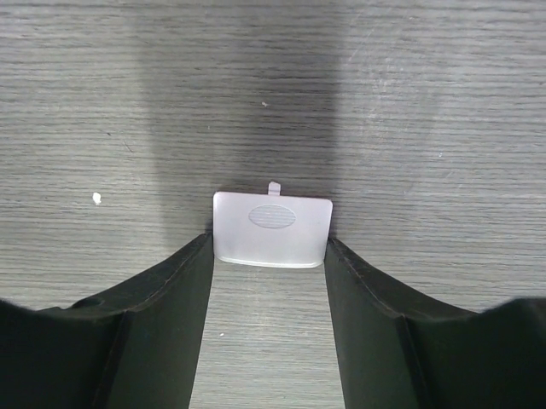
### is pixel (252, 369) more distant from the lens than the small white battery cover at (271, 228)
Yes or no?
Yes.

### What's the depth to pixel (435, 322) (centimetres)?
4.9 centimetres.

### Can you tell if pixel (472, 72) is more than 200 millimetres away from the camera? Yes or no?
No.

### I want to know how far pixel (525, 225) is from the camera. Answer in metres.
0.142 metres.

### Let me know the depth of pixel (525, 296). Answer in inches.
6.4 inches.

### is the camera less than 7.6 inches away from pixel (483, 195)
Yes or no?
Yes.

